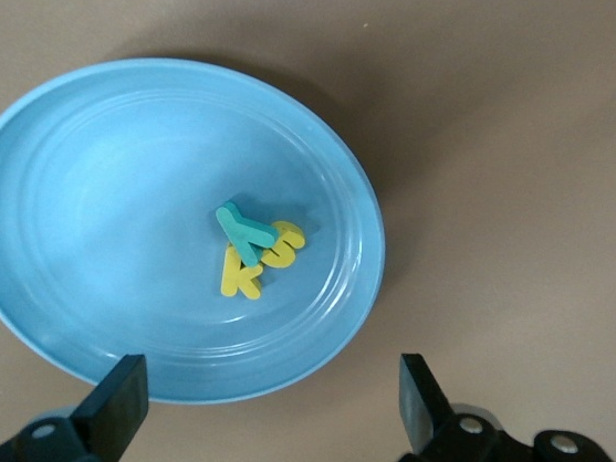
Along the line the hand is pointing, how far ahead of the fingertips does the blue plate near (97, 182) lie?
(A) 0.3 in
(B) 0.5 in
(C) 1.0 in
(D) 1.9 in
D

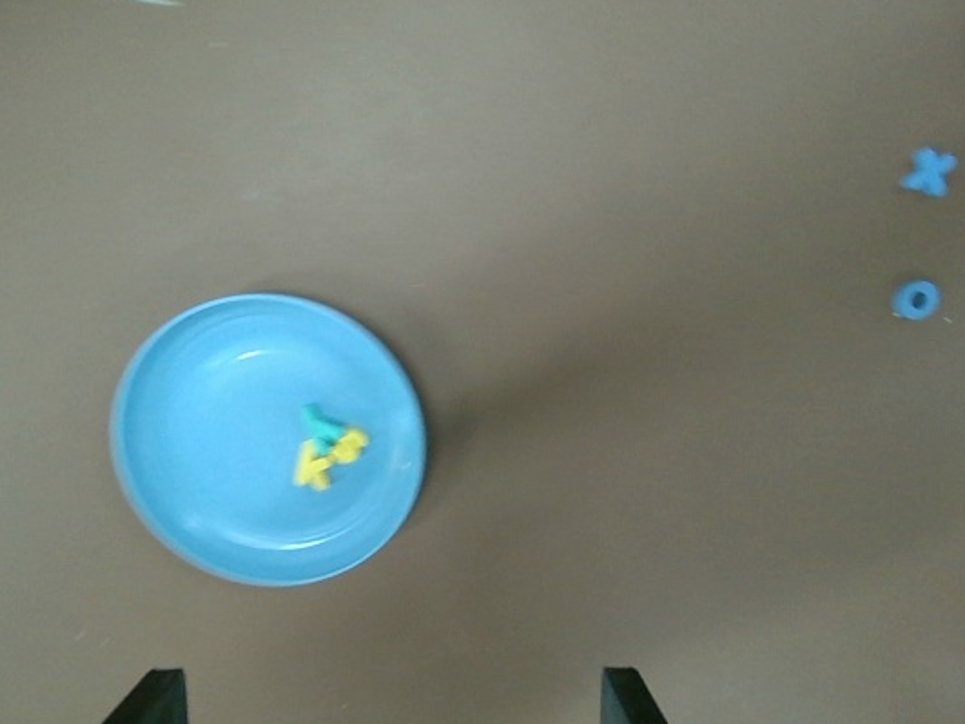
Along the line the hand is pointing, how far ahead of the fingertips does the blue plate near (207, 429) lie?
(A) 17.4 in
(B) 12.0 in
B

